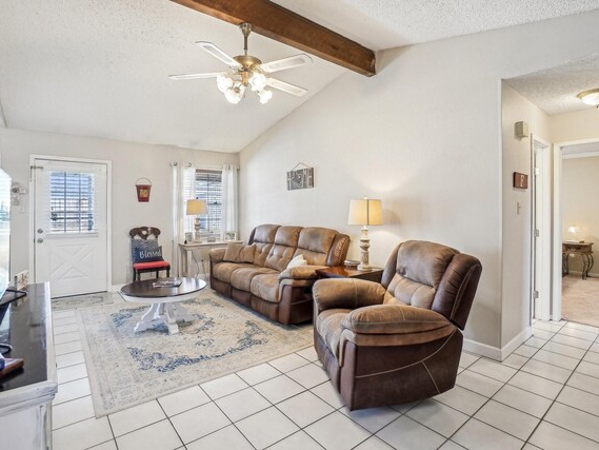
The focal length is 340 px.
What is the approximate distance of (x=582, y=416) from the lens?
6.89ft

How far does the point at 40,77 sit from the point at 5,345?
3.42 meters

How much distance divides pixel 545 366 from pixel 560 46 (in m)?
2.51

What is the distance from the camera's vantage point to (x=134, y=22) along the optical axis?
293 cm

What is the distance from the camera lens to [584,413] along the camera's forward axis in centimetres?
213

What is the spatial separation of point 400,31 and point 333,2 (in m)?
0.72

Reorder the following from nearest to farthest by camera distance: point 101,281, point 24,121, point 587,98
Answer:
point 587,98
point 24,121
point 101,281

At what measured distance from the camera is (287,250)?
4613mm

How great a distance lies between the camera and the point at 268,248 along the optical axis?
196 inches

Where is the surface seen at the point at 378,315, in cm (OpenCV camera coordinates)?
(46, 53, 196)

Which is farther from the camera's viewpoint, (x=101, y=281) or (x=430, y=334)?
(x=101, y=281)

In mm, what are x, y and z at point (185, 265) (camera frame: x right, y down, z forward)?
(-1920, 675, 5694)

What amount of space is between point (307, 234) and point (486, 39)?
8.95ft

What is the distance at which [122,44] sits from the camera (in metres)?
3.18

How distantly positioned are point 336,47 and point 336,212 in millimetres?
1917

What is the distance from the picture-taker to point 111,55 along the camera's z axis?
3.30m

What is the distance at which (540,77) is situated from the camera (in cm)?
277

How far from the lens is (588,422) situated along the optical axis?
2.05 m

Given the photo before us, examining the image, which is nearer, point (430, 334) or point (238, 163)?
point (430, 334)

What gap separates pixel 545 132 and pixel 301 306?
330 centimetres

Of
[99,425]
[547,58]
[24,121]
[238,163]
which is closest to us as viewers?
[99,425]

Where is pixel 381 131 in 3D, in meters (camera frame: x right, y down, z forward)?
(0.92, -1.05, 3.78)

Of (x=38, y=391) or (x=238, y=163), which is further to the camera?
(x=238, y=163)
